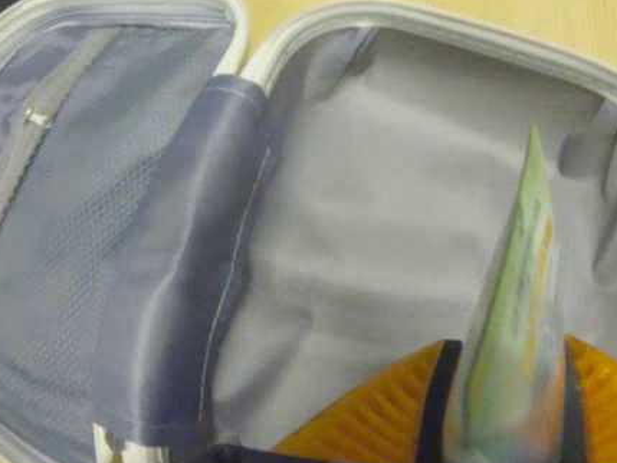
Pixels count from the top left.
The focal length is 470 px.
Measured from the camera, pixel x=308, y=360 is 8.0 in away.
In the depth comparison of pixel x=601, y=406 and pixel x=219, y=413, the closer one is pixel x=601, y=406.
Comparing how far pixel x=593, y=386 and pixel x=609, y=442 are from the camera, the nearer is pixel x=609, y=442.
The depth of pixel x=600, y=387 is 3.7 in.
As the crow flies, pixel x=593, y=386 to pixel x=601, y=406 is 0.4 in.
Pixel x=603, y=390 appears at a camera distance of 3.6 in.
